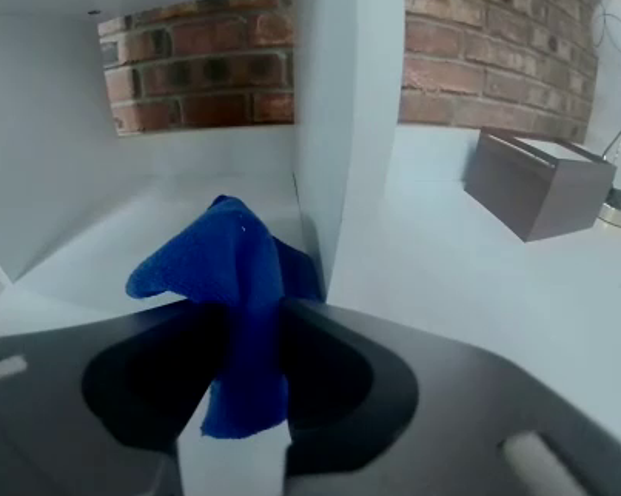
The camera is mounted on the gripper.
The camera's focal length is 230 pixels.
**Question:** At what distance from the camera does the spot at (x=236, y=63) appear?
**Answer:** around 26.7 centimeters

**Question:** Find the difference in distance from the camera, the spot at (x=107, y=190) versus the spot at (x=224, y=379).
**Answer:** around 13.0 centimeters

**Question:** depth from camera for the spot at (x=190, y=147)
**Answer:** around 26.9 centimeters

